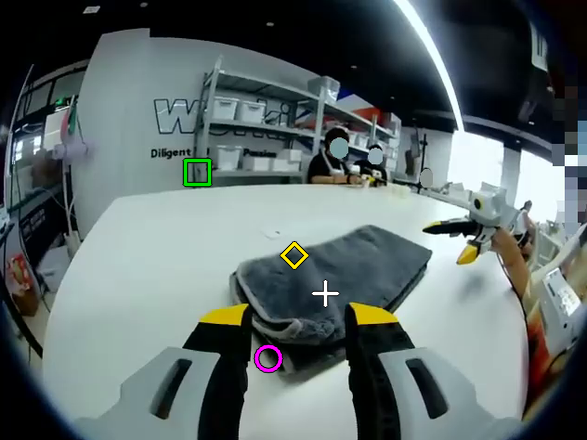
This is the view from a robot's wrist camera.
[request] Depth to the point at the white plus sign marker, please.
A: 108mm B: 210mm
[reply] B: 210mm
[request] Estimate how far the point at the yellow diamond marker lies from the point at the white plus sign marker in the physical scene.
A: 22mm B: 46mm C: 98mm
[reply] C: 98mm
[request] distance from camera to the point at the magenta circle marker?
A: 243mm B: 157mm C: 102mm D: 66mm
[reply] B: 157mm
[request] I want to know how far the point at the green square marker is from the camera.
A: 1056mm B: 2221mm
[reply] B: 2221mm
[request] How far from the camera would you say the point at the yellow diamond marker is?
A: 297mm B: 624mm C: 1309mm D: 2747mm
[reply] A: 297mm
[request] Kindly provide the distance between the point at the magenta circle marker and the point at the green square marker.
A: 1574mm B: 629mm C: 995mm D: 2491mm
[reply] D: 2491mm
